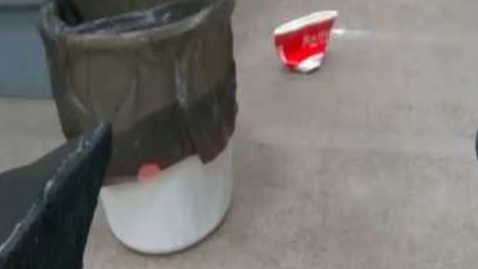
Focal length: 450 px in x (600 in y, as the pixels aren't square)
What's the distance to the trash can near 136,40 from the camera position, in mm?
Around 459mm.

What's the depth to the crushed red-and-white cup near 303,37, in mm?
It's about 944mm away.

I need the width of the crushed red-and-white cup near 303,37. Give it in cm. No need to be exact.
About 12cm, judging by the image.

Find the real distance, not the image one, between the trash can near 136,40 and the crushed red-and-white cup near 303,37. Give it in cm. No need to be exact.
Somewhere around 55cm.

